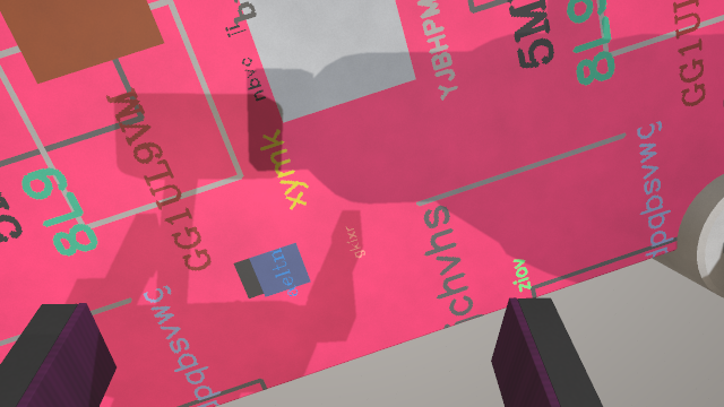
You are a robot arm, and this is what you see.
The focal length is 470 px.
Under 0.55 m from the camera, the point at (x=476, y=136)?
=> Yep
Is it the case that the point at (x=46, y=43) is closer to the camera than the point at (x=487, y=334)?
=> Yep
What depth would a depth sensor at the camera report for the point at (x=525, y=219)?
=> 0.300 m
Tell me how far it is between the point at (x=46, y=43) and the point at (x=482, y=76).
=> 0.233 m
Depth to the point at (x=453, y=123), please.
=> 0.277 m
I'd like the distance from the camera to the point at (x=482, y=76).
=> 0.271 m
